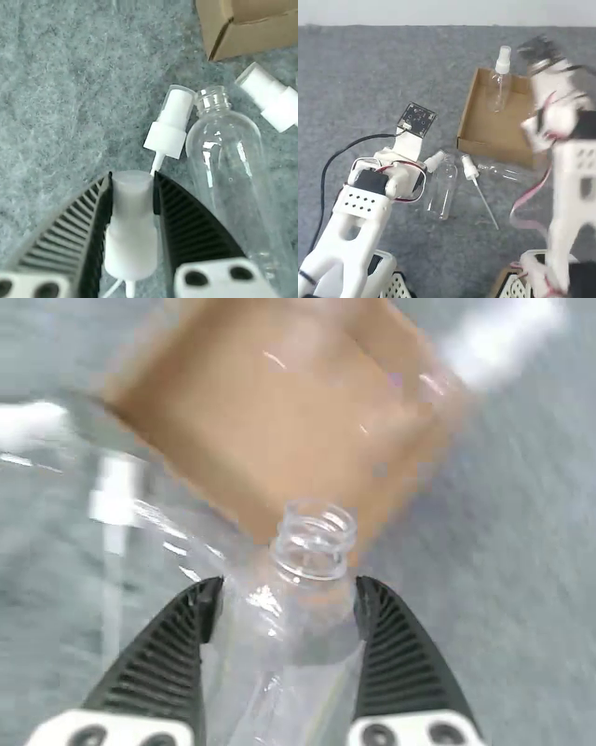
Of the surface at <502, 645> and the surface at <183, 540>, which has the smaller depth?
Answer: surface at <183, 540>
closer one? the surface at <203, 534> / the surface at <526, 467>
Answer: surface at <203, 534>
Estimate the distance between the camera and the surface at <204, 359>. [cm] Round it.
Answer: 28
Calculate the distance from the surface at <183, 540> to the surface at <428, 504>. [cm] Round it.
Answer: 17
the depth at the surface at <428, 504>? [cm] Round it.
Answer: 30
